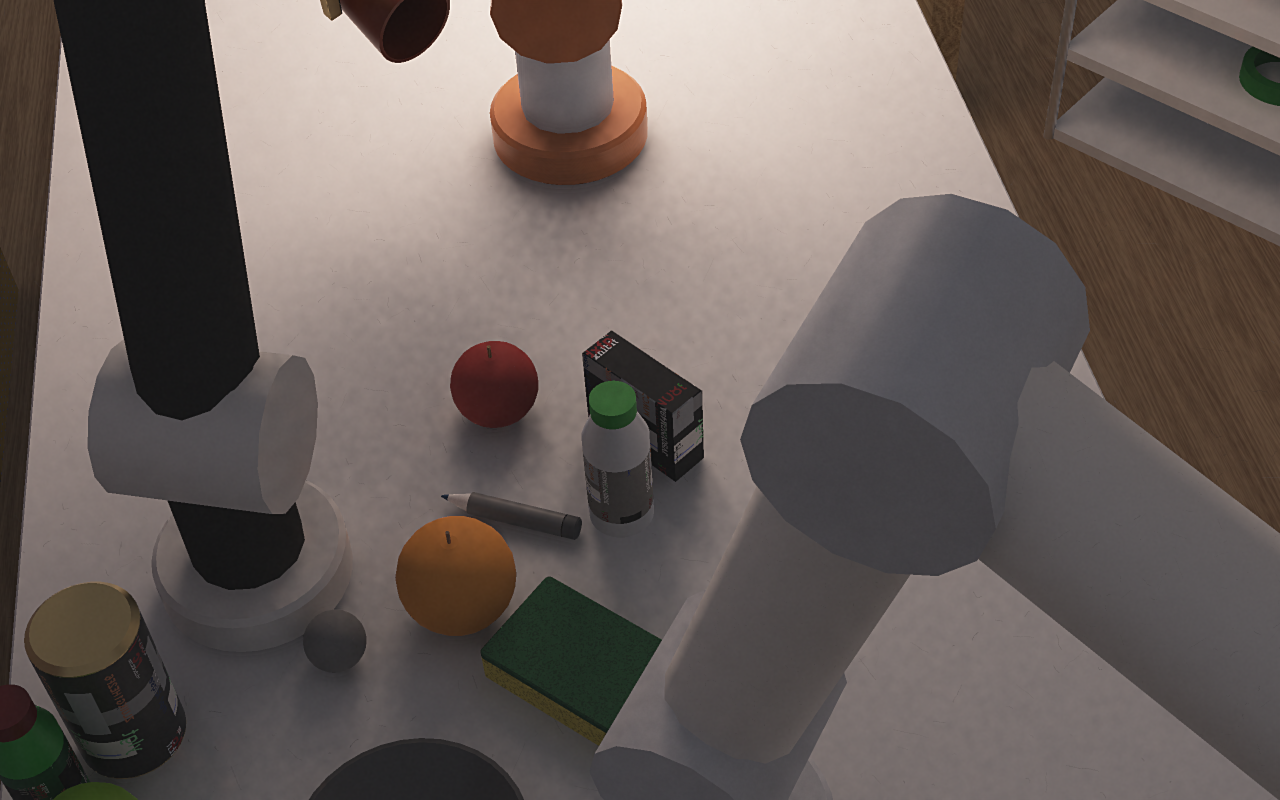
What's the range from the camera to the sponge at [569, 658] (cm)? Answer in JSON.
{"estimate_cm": 109.0}
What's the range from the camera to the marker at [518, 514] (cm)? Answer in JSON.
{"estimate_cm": 118.5}
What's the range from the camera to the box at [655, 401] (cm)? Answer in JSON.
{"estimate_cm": 117.1}
